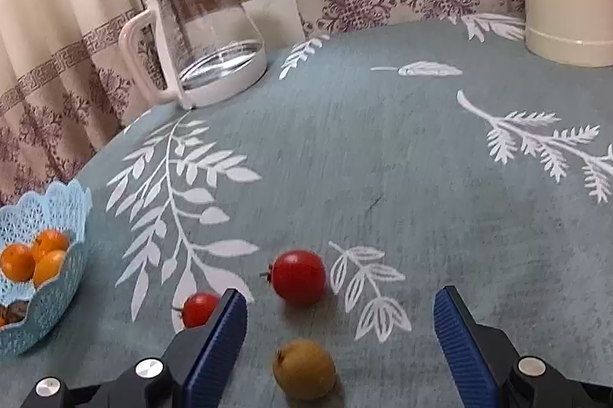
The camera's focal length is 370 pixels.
If the larger red fruit located at <298, 278> and the smaller red fruit located at <197, 310> were packed into a tray keeping their left-to-right order from the photo, which end would the smaller red fruit located at <197, 310> go in, right or left?
Answer:
Left.
After rotating the image 180 degrees, does the smaller red fruit located at <197, 310> appear to the left of the brown fruit located at <305, 370>?
Answer:
No.
